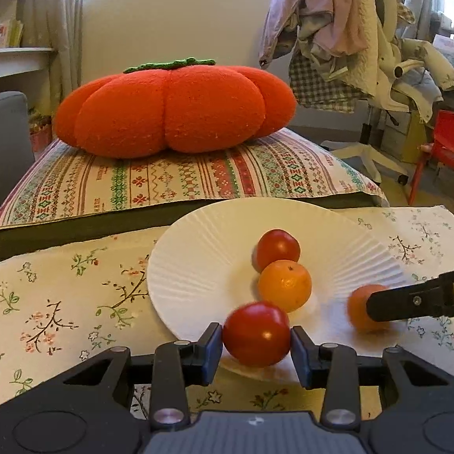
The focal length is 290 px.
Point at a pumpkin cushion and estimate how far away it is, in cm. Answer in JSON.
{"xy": [189, 106], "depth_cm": 28.1}
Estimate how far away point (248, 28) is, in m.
1.373
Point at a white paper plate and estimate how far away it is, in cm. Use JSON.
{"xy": [201, 274], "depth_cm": 23.9}
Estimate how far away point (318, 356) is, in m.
0.106
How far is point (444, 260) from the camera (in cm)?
33.3
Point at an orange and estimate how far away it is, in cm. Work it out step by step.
Position in the image: (284, 285)
Endpoints: (261, 272), (309, 296)
Size in pixels = √((309 - 261)² + (296 - 272)²) = 54 px
Real size ≈ 4.2 cm
Depth = focal length × real size / size in pixels = 290 × 4.2 / 54 = 22.6 cm
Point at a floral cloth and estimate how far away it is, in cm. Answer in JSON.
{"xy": [28, 317], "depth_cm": 19.4}
